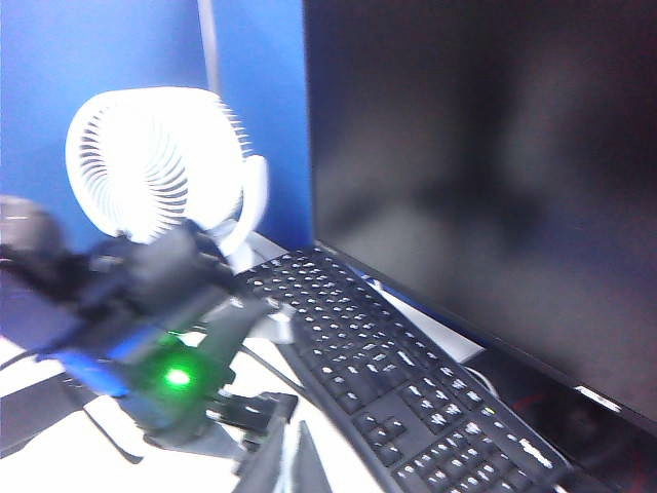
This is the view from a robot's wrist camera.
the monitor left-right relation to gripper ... right
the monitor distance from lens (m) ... 0.328
